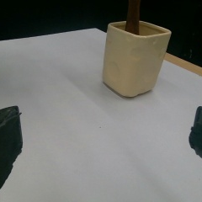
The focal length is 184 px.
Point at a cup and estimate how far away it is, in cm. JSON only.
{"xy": [134, 59], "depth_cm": 27.4}
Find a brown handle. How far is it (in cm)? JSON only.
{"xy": [132, 15], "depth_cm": 28.9}
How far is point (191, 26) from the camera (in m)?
1.50
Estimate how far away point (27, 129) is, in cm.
24.9
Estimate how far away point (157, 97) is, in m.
0.33
